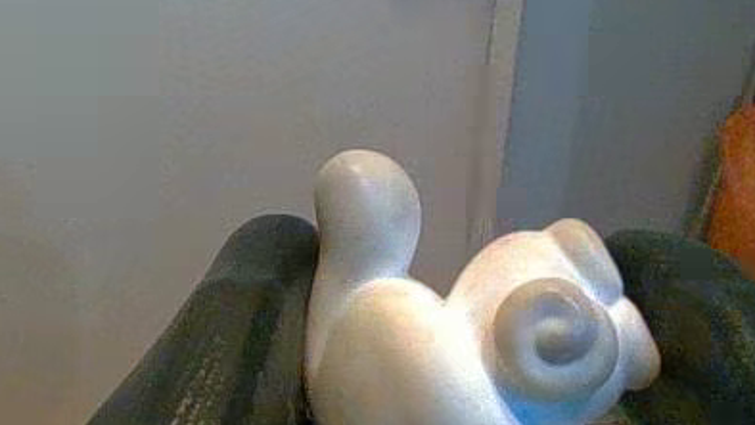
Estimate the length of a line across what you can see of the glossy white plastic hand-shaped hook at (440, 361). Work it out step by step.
True span ≈ 3.6 cm
Edge pixels: (308, 374), (653, 342)
Span in pixels = √((653 - 308)² + (374 - 342)²) = 346 px
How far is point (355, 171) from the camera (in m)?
0.087
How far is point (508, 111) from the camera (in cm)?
89.7
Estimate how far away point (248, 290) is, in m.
0.076
